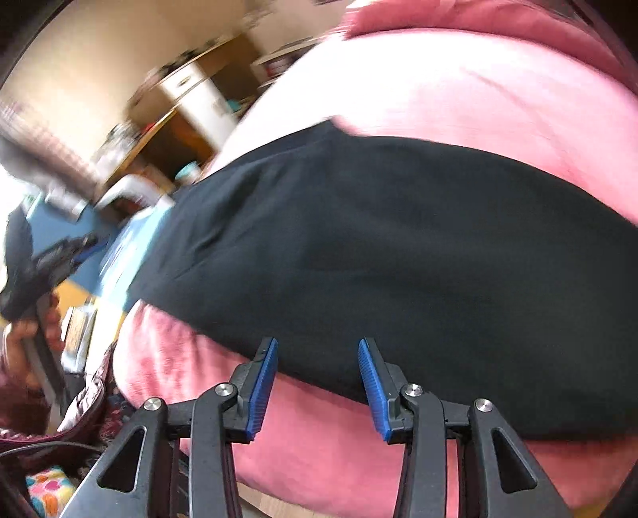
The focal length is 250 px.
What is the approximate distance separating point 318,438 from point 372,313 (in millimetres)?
95

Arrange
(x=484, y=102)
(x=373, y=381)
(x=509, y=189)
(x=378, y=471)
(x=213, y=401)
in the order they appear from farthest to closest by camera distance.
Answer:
(x=484, y=102) > (x=509, y=189) > (x=378, y=471) > (x=373, y=381) > (x=213, y=401)

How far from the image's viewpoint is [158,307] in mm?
244

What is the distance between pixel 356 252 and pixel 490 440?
0.148 m

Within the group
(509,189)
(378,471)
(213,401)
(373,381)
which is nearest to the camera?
(213,401)

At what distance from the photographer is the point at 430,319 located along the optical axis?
0.140 meters

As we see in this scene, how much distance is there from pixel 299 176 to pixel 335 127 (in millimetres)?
89

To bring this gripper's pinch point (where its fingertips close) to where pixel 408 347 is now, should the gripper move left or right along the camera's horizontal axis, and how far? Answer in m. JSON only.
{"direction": "right", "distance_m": 0.054}

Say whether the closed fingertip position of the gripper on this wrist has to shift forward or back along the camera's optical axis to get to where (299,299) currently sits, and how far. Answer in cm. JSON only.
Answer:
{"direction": "forward", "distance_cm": 4.9}

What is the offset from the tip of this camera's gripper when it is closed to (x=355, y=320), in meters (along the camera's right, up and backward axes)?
(0.023, 0.009, -0.029)

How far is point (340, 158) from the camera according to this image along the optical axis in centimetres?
22.3

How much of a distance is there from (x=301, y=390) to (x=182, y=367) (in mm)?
131

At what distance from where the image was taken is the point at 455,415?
0.065 m

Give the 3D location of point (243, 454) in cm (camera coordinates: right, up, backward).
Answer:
(-5.9, -14.0, -15.1)

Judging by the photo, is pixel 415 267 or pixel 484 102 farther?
pixel 484 102

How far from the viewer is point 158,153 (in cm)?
122.0

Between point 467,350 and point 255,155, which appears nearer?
point 467,350

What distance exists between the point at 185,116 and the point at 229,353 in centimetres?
144.9

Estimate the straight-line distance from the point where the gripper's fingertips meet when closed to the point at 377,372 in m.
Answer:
0.046

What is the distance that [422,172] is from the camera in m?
0.184

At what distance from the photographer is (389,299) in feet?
0.511

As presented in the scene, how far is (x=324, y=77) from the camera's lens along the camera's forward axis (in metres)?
0.405

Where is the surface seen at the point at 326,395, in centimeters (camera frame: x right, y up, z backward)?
(0.6, -8.0, -15.4)

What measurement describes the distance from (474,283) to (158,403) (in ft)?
0.574

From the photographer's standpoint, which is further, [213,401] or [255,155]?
[255,155]

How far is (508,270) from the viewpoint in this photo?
127mm

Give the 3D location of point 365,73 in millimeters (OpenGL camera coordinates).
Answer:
(92, 401, -348)
